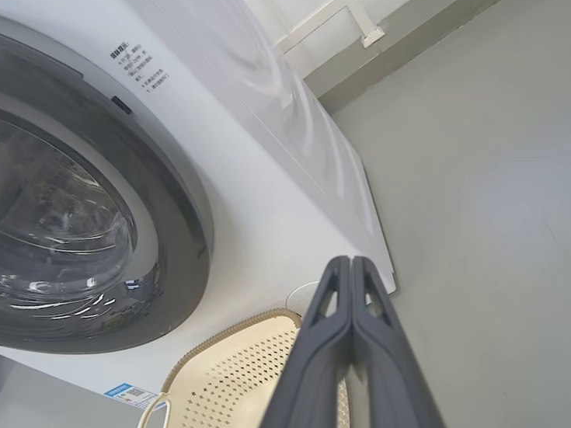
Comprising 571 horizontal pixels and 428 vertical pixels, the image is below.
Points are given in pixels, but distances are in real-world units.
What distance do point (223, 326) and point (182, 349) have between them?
0.094m

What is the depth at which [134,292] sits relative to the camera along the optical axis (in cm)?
52.3

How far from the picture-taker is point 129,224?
459 millimetres

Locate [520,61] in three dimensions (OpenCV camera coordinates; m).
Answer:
(0.507, -0.330, 0.749)

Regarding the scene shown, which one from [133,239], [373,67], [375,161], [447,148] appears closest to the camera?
[133,239]

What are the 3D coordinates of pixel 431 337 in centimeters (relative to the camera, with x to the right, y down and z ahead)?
(20.3, 17.3, 51.0)

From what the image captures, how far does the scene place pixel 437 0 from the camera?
1026 millimetres

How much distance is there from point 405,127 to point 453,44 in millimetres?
324

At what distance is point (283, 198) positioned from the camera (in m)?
0.465

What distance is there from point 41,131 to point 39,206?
0.156 meters

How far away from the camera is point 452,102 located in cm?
81.9

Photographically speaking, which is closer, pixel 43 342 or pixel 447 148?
pixel 43 342

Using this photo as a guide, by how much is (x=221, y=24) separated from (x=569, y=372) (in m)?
0.587

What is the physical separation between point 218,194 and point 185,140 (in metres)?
0.075

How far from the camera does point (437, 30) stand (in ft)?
3.325

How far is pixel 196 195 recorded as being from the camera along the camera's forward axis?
429mm

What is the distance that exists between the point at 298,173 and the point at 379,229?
25.0 centimetres

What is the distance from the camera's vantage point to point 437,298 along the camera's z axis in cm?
53.9

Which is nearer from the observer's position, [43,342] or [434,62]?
[43,342]

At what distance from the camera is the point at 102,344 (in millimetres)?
586

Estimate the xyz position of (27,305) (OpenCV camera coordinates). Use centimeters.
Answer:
(-35.4, 12.7, 57.3)

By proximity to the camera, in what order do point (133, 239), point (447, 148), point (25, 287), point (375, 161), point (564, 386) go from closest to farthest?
point (564, 386), point (133, 239), point (25, 287), point (447, 148), point (375, 161)

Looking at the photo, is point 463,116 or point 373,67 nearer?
point 463,116
